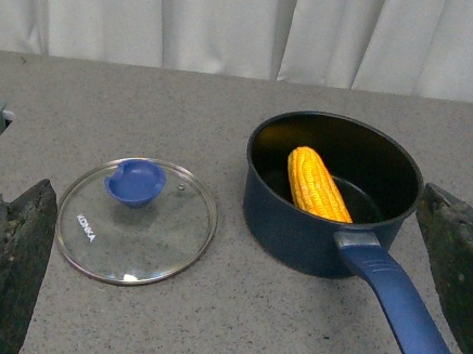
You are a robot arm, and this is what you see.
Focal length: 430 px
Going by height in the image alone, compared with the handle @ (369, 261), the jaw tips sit higher.
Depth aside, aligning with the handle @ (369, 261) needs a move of 12.2 cm right and 18.9 cm down.
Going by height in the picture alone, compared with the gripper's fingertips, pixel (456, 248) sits lower.
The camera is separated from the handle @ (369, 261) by 32.4 cm.
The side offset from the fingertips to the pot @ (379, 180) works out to 19.4 cm right.
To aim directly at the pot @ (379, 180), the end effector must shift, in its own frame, down.
